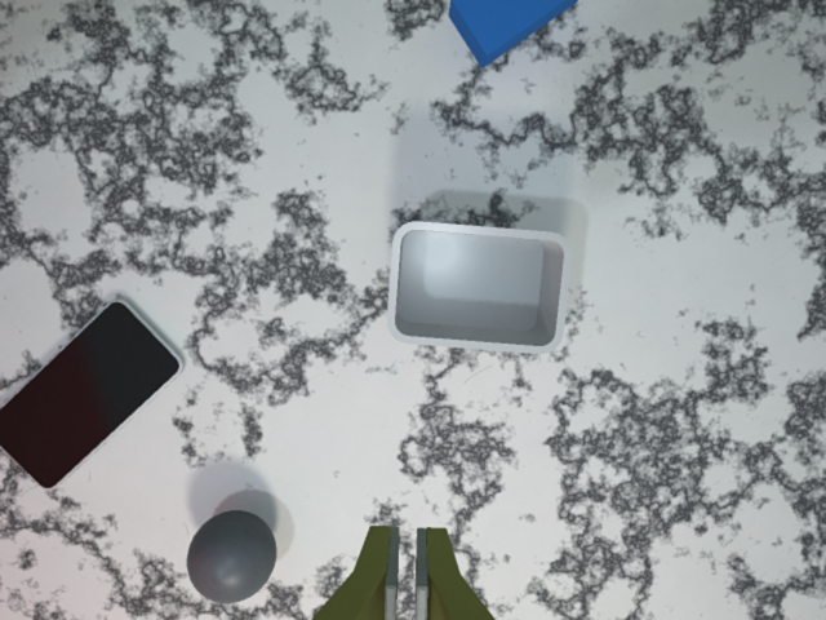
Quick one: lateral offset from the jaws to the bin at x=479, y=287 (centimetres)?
Right 5.2 cm
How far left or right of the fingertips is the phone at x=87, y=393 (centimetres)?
Left 25.8 cm
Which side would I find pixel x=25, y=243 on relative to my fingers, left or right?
Left
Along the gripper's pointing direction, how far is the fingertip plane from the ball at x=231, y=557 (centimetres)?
26.2 cm
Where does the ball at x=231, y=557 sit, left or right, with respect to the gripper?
Left
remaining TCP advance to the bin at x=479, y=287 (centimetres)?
31.1 cm
